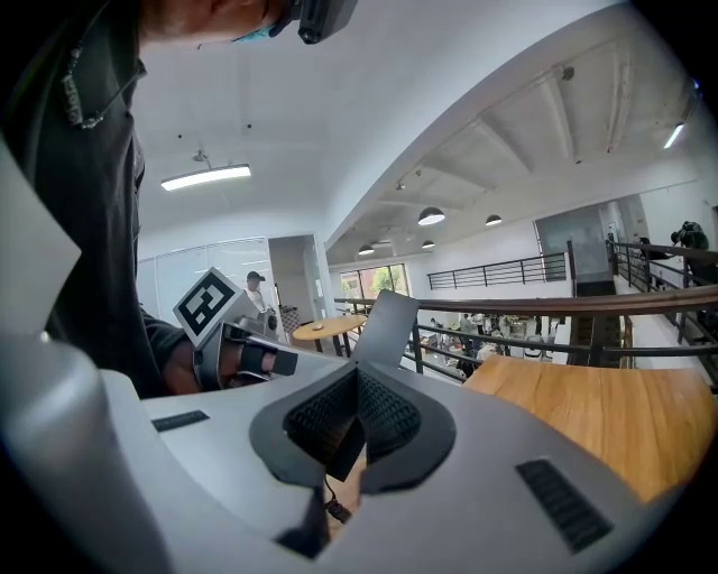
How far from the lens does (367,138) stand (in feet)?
4.407

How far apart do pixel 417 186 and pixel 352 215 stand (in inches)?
103.83

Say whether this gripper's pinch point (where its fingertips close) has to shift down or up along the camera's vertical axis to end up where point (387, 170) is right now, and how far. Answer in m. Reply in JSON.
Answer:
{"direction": "up", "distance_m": 0.950}

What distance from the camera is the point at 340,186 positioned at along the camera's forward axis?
2104 mm

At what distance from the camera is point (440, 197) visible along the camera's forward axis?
13.720ft

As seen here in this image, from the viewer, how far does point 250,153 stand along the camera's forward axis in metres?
1.844

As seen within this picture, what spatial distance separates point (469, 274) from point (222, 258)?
22.349 ft

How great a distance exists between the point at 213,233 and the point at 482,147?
16.675 ft

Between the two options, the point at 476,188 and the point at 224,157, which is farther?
the point at 476,188

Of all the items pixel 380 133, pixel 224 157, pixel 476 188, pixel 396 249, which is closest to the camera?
pixel 380 133

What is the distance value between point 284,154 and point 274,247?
162.2 cm

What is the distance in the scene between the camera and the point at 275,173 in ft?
7.818

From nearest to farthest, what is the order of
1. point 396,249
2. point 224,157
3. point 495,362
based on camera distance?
point 495,362, point 224,157, point 396,249

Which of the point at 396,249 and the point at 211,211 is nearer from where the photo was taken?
the point at 211,211

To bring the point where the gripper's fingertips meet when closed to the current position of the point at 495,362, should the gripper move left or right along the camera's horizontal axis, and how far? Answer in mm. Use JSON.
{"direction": "right", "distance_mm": 604}

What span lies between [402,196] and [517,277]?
13.740ft

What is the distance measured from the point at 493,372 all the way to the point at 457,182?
14.868 feet

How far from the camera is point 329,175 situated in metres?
2.400

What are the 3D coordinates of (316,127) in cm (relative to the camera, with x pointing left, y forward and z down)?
(56.8, 175.7, -208.8)

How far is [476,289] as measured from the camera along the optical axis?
5.208 meters

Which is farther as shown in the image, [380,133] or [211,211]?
[211,211]

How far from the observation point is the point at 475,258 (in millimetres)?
5181

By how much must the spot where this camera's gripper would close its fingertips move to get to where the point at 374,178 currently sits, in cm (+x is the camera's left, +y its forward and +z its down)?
(-13.7, 126.0, -98.3)

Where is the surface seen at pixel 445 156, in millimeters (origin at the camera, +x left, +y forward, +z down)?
(-1676, 2630, -2467)

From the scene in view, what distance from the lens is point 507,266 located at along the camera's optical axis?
4.261 m

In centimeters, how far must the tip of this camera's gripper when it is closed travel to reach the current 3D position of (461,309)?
108.1

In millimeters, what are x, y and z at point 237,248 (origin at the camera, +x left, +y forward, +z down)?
(2012, 2419, -578)
